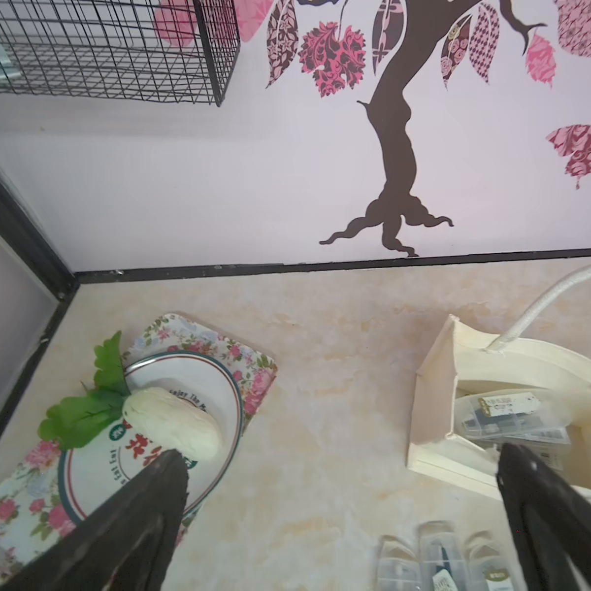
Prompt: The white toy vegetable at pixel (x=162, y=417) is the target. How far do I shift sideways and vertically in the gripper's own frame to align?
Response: In the gripper's frame, pointing the fingers straight at the white toy vegetable at pixel (x=162, y=417) calls for a shift of 19.5 cm to the left and 20.3 cm down.

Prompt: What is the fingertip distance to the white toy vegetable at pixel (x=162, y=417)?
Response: About 34.7 cm from the white toy vegetable at pixel (x=162, y=417).

